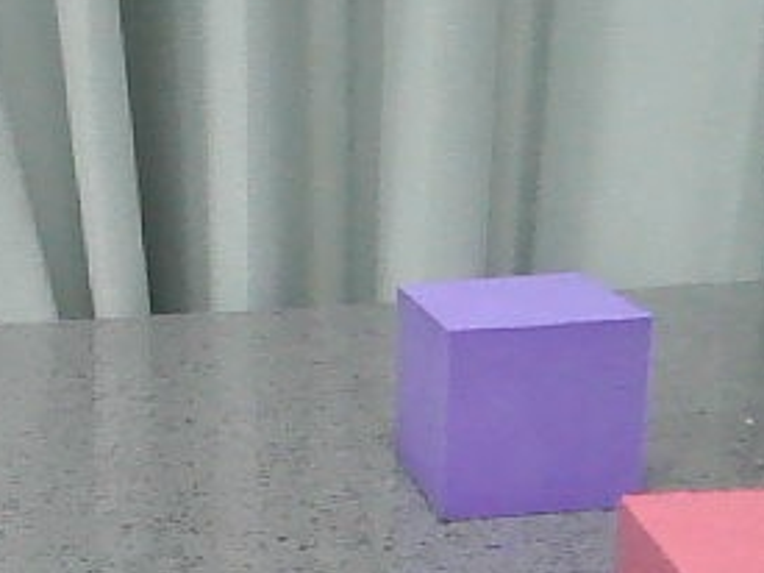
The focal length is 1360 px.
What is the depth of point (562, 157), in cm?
67.9
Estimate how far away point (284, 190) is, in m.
0.666
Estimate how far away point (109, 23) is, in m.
0.614
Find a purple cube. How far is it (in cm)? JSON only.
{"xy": [520, 388], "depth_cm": 39.8}
